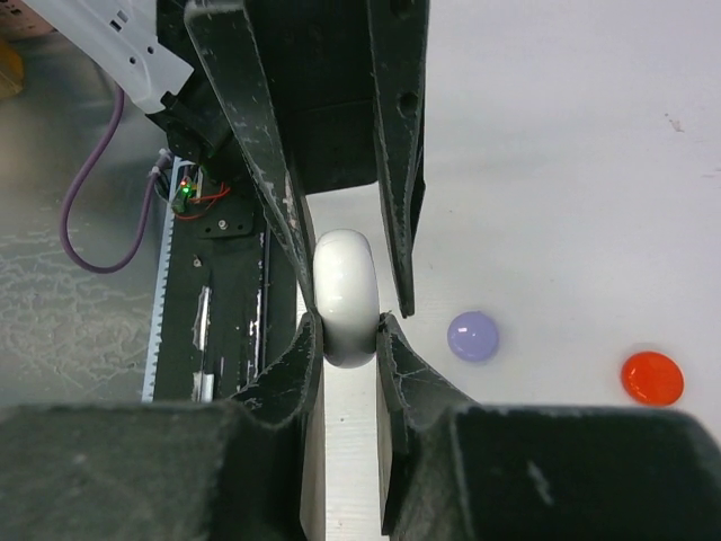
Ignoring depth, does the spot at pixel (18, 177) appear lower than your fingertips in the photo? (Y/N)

N.

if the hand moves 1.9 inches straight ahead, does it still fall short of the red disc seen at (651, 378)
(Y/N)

Y

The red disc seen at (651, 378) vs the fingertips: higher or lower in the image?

The red disc seen at (651, 378) is lower in the image.

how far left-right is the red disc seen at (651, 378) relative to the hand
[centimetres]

Taken left-right from the claw, the red disc seen at (651, 378) is located 26.2 centimetres to the right.

